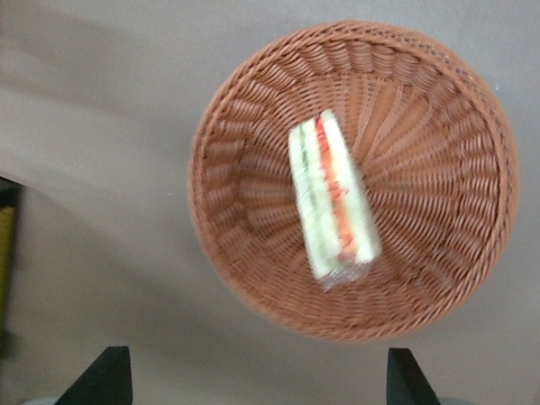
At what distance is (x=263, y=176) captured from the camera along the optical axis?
441mm

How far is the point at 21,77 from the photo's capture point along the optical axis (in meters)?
0.482

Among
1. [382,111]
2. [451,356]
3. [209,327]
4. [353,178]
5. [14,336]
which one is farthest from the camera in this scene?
[14,336]

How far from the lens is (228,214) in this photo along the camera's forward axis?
0.443 metres

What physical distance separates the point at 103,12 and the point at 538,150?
44.3 cm

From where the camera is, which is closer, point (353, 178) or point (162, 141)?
point (353, 178)

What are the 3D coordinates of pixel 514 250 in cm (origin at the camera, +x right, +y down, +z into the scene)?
(24.6, 4.8, 42.1)

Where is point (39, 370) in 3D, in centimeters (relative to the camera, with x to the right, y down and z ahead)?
(-30.1, 22.1, 58.0)

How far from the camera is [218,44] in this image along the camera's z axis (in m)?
0.431

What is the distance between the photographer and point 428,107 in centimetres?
39.0

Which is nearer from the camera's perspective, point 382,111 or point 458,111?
point 458,111

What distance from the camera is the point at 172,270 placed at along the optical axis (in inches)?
19.86

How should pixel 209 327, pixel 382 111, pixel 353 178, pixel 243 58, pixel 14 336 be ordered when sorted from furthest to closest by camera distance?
pixel 14 336, pixel 209 327, pixel 243 58, pixel 382 111, pixel 353 178

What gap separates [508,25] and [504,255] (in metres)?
0.217

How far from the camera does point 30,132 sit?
49.6 centimetres

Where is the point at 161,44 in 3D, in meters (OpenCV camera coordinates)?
(-0.107, -0.157, 0.443)

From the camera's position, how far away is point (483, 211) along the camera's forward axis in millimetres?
377

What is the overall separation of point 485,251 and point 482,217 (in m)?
0.032

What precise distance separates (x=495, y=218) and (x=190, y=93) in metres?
0.313

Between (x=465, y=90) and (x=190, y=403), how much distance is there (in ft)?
1.558

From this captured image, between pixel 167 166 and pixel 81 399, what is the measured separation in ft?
1.227

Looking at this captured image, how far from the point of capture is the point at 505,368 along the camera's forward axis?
0.452m
